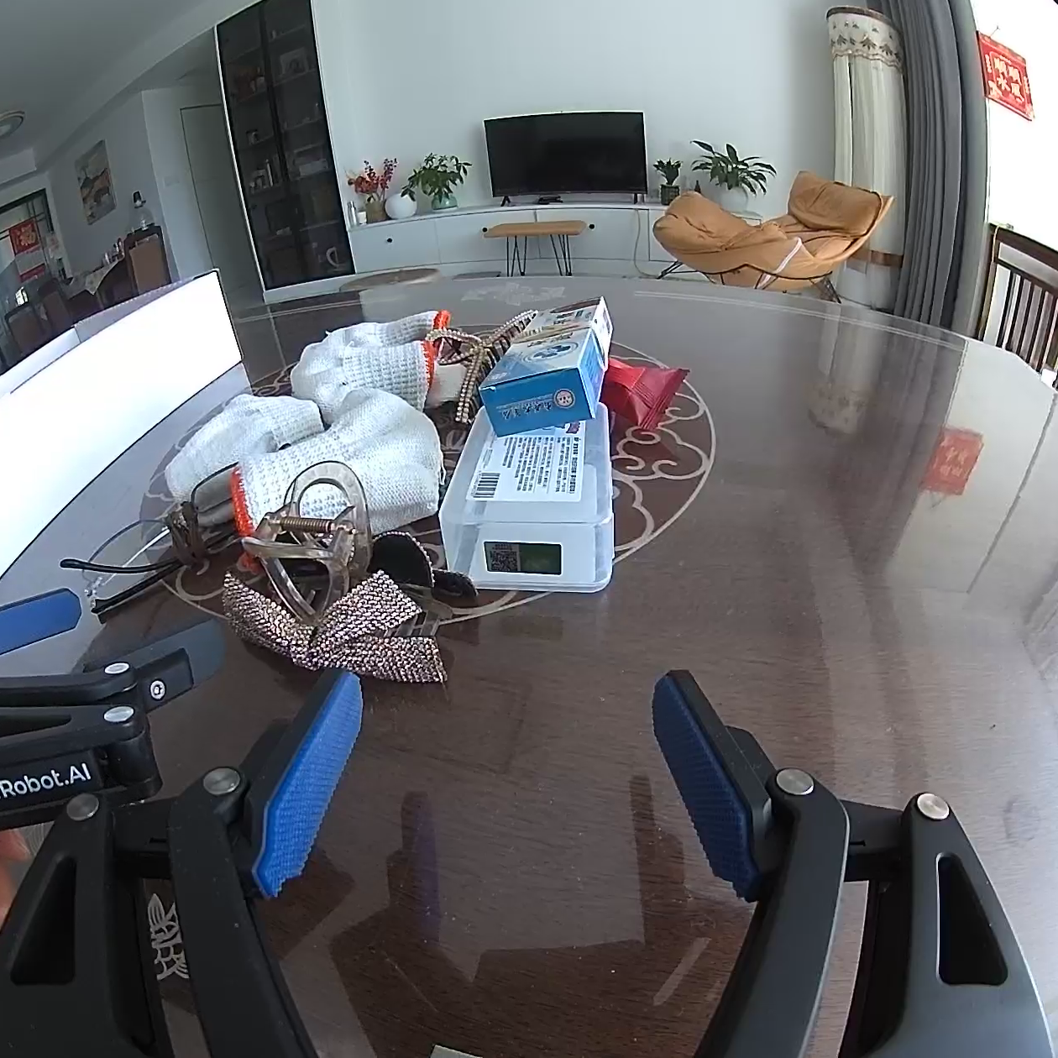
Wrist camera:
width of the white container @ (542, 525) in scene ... 62 millimetres
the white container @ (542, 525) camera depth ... 181 millimetres
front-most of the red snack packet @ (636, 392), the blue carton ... The blue carton
